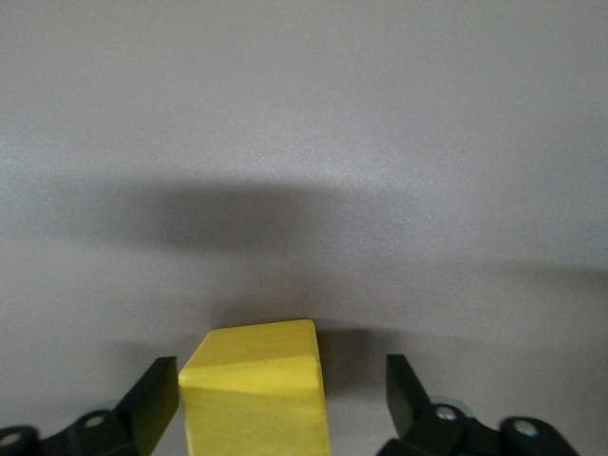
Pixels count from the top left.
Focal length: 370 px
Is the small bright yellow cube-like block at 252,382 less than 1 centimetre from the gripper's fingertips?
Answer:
nope
